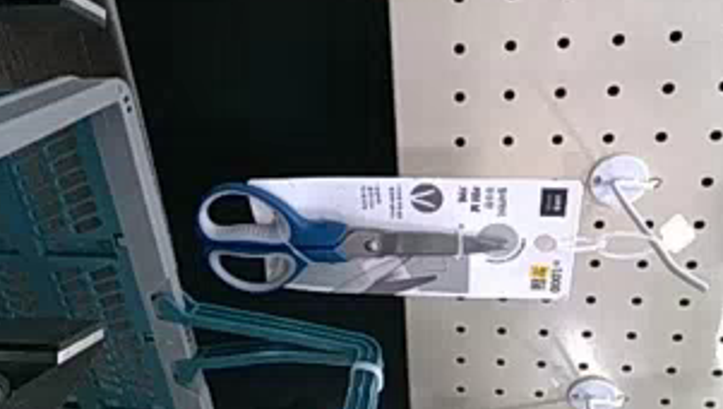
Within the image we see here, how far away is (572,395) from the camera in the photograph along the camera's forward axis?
0.399 m

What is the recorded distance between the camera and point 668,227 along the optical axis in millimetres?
328

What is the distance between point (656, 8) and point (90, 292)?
1.122ft

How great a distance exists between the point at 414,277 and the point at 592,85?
0.150 meters

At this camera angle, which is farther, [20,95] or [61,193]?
[61,193]

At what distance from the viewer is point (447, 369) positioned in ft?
1.331

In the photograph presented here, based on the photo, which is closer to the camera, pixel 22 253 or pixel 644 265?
pixel 22 253

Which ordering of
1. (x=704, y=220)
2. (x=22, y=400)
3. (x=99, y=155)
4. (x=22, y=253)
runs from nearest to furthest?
(x=22, y=400) → (x=99, y=155) → (x=22, y=253) → (x=704, y=220)

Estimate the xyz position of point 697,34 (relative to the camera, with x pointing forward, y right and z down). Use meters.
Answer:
(0.280, 0.180, -0.091)

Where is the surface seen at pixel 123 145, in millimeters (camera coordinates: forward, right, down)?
(231, -109, -27)

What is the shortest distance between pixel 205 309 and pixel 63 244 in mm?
82

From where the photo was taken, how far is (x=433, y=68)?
30.7 centimetres

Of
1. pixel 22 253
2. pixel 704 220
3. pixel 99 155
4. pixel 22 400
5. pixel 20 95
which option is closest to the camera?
pixel 22 400

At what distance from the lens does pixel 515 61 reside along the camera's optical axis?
298 mm

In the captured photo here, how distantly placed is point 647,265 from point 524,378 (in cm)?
12.2

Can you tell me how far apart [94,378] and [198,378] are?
0.077m

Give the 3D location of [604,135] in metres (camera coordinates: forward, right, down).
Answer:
(0.311, 0.143, -0.041)

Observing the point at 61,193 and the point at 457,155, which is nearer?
the point at 61,193

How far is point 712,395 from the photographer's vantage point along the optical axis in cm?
38.2

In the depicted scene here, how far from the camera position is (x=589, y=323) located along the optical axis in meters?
0.369

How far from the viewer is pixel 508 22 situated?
29.0cm

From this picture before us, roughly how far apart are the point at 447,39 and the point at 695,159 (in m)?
0.160

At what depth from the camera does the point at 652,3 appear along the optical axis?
27.6cm
